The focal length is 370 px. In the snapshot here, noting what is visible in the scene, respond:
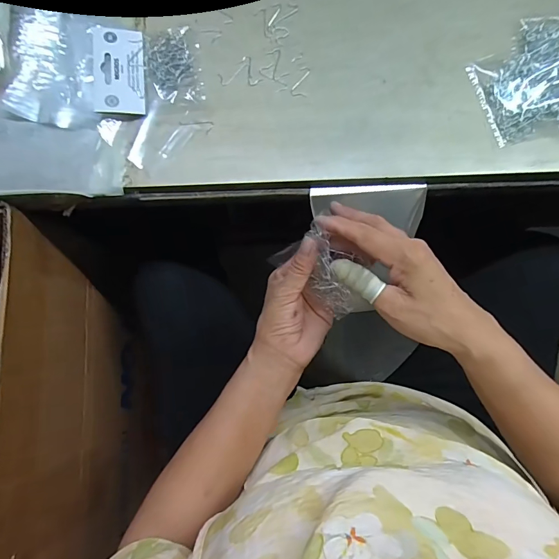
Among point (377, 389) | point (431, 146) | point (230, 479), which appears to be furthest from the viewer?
point (377, 389)

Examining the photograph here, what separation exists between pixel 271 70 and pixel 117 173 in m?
0.195

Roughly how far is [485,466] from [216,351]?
1.168ft

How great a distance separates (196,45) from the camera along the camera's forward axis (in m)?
0.400

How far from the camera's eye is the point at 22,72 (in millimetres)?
388

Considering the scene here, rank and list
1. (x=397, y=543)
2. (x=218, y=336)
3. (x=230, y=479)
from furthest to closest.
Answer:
(x=218, y=336) → (x=230, y=479) → (x=397, y=543)

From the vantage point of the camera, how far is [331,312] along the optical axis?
14.61 inches

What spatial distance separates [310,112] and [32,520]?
503 mm

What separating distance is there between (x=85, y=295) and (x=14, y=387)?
170 mm

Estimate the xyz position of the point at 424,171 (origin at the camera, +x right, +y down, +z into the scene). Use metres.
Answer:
(0.145, -0.108, 0.369)

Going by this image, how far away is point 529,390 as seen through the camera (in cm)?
28.0

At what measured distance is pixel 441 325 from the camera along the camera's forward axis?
0.270 m

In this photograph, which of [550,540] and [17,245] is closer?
[550,540]

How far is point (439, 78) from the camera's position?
0.392m

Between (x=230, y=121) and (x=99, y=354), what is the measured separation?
0.370 m

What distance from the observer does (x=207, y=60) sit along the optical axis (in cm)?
39.7

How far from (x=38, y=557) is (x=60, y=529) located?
37mm

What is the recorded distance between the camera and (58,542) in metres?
0.418

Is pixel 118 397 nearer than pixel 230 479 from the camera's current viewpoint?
No

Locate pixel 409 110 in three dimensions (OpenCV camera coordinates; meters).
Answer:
(0.135, -0.175, 0.384)

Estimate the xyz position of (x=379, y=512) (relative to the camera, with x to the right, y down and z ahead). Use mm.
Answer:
(57, 133, 211)

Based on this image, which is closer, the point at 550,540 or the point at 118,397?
the point at 550,540

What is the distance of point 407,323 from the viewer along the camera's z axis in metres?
0.275
